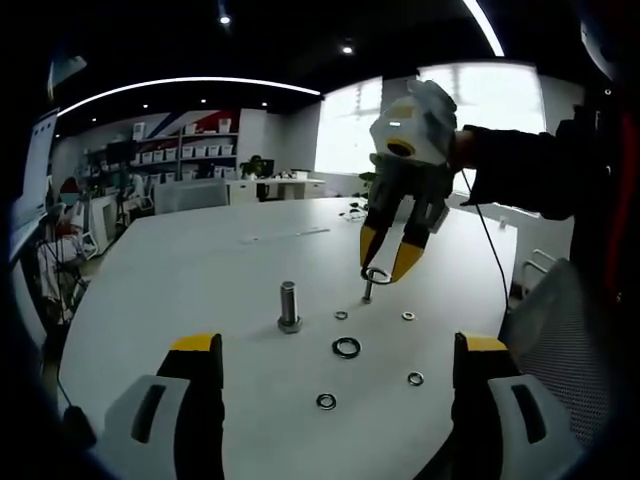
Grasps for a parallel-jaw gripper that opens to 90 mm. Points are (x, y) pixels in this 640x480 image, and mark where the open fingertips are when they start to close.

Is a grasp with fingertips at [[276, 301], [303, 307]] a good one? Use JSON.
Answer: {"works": true}

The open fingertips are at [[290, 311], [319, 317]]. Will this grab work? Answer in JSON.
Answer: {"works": false, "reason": "finger_hits_object"}

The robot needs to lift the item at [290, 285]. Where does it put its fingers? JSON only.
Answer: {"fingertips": [[270, 307], [307, 307]]}

